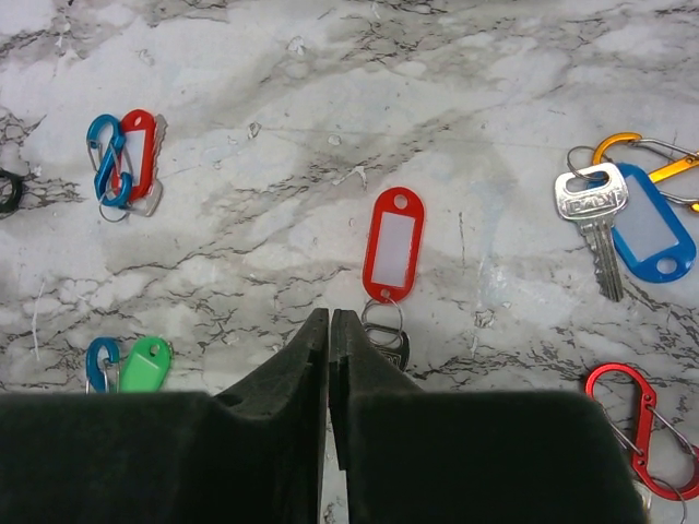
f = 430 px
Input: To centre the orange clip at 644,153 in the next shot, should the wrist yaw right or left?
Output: right
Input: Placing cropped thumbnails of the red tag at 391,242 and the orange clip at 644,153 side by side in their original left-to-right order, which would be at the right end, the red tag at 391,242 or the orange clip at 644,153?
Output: the orange clip
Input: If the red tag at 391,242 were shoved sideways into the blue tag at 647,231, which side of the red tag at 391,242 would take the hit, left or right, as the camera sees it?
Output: right
